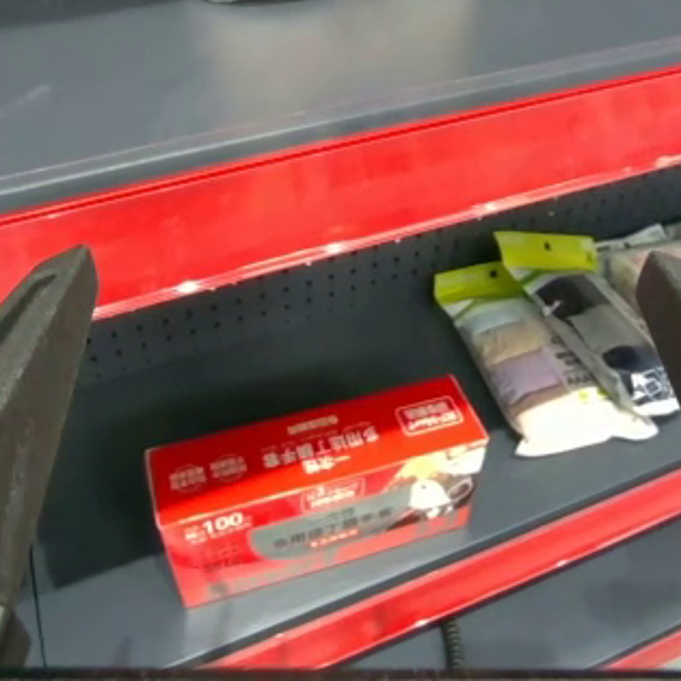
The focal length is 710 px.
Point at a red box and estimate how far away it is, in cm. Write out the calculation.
Position in the image: (318, 485)
Edges: (159, 532), (488, 438)
Size in pixels = √((488 − 159)² + (532 − 438)²) = 342 px
Real size ≈ 24.3 cm
Distance = focal length × real size ÷ size in pixels = 710 × 24.3 ÷ 342 = 50.4 cm
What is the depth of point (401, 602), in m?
0.582
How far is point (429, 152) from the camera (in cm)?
26.4
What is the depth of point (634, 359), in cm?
65.0
